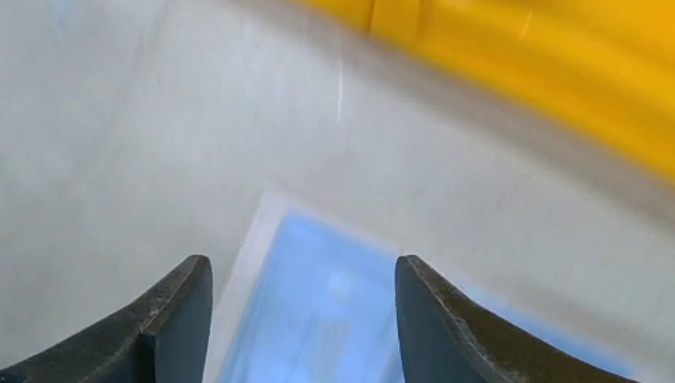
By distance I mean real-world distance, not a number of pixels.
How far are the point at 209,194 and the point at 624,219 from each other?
15.6 cm

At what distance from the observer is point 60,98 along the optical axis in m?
0.267

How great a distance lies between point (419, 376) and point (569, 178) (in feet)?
0.394

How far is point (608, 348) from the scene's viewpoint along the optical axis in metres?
0.210

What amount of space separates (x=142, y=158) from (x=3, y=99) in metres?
0.080

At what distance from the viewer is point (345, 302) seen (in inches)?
9.20

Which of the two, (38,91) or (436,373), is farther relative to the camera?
(38,91)

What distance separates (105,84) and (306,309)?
132 millimetres

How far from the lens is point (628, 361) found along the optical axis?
0.209 metres

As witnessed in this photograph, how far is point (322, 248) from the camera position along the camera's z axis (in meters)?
0.236

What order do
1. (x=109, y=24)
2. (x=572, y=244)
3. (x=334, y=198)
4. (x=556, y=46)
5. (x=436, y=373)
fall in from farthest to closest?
1. (x=109, y=24)
2. (x=334, y=198)
3. (x=572, y=244)
4. (x=556, y=46)
5. (x=436, y=373)

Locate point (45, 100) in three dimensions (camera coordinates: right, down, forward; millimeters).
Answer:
(-133, -41, 269)

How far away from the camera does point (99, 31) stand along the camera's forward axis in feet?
0.857

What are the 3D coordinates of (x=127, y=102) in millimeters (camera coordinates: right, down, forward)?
(-91, -38, 258)

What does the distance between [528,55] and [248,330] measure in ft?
0.490

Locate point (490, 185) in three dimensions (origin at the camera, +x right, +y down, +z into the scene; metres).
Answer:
(0.055, -0.002, 0.220)

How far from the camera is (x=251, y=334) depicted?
244mm

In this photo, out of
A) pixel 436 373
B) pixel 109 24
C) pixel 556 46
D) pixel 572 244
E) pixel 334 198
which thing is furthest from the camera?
pixel 109 24

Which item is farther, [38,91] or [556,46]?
[38,91]

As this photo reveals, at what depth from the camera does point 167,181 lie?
0.254 m

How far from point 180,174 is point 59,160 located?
6.2 cm

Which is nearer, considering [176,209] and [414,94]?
[414,94]

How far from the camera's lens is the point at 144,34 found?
0.256m
